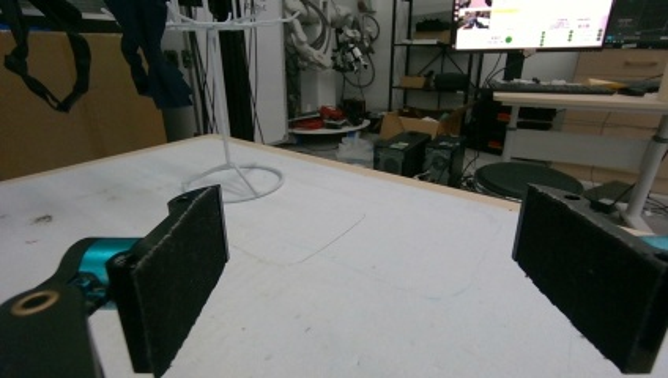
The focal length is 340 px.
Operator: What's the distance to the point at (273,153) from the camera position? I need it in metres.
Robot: 0.618
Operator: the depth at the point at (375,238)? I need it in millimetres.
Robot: 344
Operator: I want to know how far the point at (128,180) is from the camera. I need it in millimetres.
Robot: 502
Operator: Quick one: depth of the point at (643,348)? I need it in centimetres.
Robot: 6.0
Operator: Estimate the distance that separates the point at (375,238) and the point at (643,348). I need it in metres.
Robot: 0.285
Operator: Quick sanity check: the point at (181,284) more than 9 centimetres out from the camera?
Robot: No
